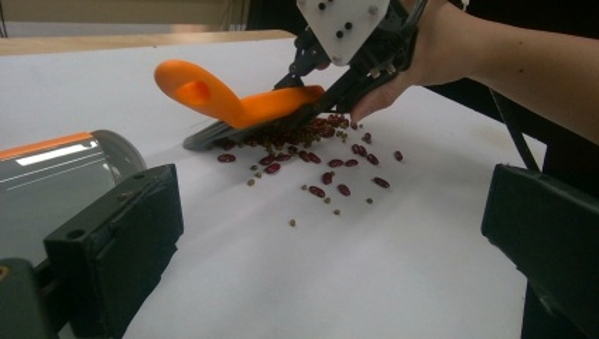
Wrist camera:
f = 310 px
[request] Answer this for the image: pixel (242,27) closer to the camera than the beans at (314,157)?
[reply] No
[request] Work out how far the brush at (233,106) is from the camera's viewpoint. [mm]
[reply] 214 mm
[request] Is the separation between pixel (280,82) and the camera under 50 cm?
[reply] Yes
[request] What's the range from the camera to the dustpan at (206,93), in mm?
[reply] 186 mm
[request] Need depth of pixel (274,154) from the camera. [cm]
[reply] 29.3 cm
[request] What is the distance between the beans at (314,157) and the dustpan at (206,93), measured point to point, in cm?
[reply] 14.0 cm
